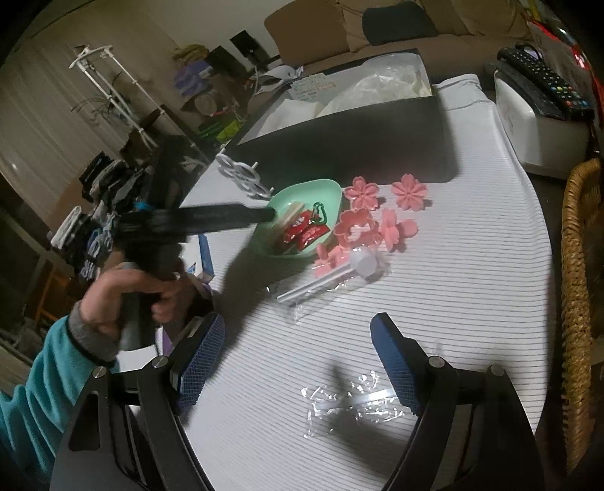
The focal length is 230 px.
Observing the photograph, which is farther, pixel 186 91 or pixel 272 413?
pixel 186 91

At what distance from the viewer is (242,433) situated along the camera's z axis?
18.9 centimetres

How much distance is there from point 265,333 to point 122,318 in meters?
0.159

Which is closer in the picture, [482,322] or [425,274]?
[482,322]

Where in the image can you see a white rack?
(109, 93)

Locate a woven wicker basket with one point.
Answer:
(577, 272)

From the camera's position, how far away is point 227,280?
1.115 feet

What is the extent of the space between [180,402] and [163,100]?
2226 millimetres

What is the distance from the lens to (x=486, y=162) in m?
0.212

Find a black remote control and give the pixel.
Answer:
[544, 81]

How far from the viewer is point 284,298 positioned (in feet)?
0.859

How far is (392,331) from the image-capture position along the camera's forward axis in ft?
0.318

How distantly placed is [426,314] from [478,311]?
0.162ft

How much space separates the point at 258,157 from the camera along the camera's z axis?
32.5 centimetres

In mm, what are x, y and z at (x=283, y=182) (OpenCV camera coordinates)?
(-21, -107, 358)

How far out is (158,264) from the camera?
18.8cm

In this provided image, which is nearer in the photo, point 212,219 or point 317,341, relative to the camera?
point 212,219

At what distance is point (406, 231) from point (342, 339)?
0.128 m

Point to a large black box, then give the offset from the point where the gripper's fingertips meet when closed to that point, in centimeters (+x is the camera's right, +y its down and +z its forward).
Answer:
(362, 128), offset (7.0, -17.0, 9.4)

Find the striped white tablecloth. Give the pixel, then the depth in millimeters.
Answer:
(471, 286), 164 millimeters

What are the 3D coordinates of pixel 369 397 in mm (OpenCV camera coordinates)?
(61, 123, 160)

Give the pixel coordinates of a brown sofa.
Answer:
[313, 49]

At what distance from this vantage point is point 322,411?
172 millimetres
